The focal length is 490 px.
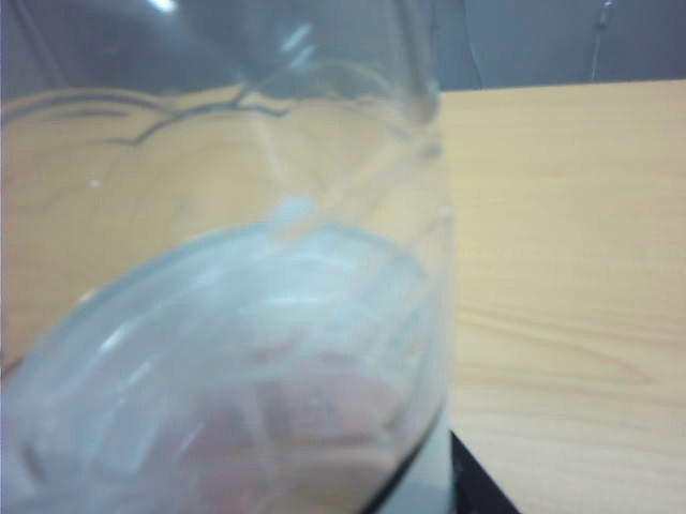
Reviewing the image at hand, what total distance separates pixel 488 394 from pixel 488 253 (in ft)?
0.348

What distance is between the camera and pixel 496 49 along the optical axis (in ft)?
5.049

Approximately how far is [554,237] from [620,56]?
1.419 m

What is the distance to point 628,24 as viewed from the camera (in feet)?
4.509

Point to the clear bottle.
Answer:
[236, 353]

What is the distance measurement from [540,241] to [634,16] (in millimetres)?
1415

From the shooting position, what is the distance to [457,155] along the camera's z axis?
41.6 centimetres

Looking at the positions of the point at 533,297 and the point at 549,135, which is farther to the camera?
the point at 549,135

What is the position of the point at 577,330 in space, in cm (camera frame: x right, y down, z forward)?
(11.4, 3.7, 24.4)

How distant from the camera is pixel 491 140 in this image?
16.81 inches

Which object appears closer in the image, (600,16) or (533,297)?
(533,297)

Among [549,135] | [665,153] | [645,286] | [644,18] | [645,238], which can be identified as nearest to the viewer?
[645,286]

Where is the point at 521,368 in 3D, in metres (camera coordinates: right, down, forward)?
(0.081, 0.054, 0.231)

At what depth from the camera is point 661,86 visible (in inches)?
17.97

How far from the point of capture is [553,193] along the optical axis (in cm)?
34.4

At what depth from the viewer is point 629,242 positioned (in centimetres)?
29.0

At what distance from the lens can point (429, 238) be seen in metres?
0.324

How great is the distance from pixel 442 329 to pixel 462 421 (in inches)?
2.20
